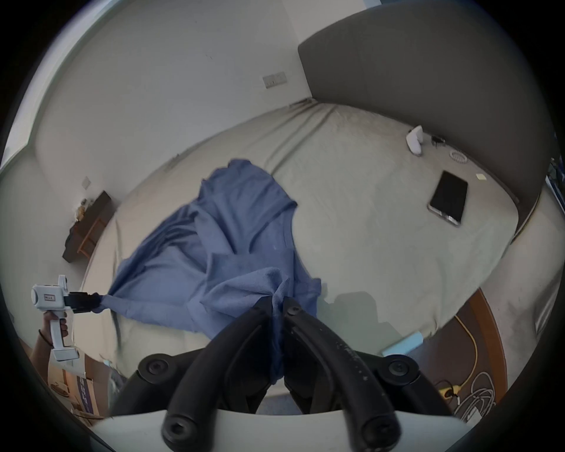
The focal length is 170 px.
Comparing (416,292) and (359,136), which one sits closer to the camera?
(416,292)

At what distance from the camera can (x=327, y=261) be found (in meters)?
0.231

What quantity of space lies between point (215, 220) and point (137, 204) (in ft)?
2.934

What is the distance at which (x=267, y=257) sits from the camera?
23.7 cm

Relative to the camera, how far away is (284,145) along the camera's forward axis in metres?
0.540

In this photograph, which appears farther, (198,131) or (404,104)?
(198,131)

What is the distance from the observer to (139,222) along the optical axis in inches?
22.42

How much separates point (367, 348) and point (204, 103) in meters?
1.546

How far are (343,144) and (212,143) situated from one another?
87.9 cm

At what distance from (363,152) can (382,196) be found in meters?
0.179

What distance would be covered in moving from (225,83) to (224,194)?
1150 mm

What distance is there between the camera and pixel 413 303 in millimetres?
149

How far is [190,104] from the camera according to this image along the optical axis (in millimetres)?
944

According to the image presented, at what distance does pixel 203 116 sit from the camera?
104.8 cm

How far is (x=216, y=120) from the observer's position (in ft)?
3.603

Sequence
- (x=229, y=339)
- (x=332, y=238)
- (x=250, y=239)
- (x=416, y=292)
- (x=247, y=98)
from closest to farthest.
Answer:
(x=229, y=339), (x=416, y=292), (x=332, y=238), (x=250, y=239), (x=247, y=98)

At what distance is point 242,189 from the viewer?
0.409 metres

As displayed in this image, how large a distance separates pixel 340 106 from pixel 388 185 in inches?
30.31

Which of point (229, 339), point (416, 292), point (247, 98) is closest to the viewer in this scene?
point (229, 339)

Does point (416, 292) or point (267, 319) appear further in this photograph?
point (416, 292)

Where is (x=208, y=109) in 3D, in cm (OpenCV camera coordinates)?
(-58.2, -92.2, 101.5)

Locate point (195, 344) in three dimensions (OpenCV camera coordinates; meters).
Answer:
(-0.133, 0.181, 0.191)

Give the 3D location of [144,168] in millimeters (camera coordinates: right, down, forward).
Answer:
(-1296, -546, 1149)
